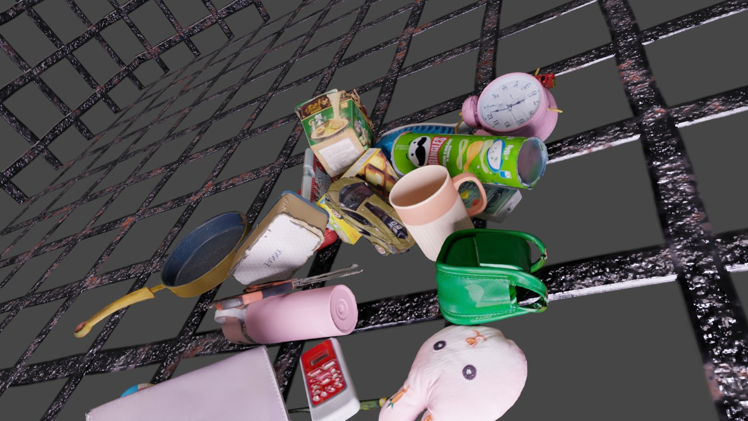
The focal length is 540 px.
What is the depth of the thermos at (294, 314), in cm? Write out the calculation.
Edges: (221, 329), (357, 307)
Physical span parallel to the image plane ≈ 18.8 cm
Span in the image = √((357 − 221)² + (329 − 307)²) = 138 px
Depth = focal length × physical span / span in the image = 540 × 18.8 / 138 = 73.6 cm
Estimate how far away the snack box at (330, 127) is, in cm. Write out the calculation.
Edges: (310, 99), (343, 173)
Physical span parallel to the image plane ≈ 14.0 cm
Span in the image = √((343 − 310)² + (173 − 99)²) = 81 px
Depth = focal length × physical span / span in the image = 540 × 14.0 / 81 = 93.3 cm
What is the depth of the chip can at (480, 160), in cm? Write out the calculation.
Edges: (391, 155), (546, 163)
Physical span parallel to the image plane ≈ 22.8 cm
Span in the image = √((546 − 391)² + (163 − 155)²) = 155 px
Depth = focal length × physical span / span in the image = 540 × 22.8 / 155 = 79.4 cm
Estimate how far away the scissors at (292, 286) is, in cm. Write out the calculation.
Edges: (205, 308), (358, 265)
Physical span parallel to the image plane ≈ 22.1 cm
Span in the image = √((358 − 205)² + (308 − 265)²) = 159 px
Depth = focal length × physical span / span in the image = 540 × 22.1 / 159 = 75.1 cm
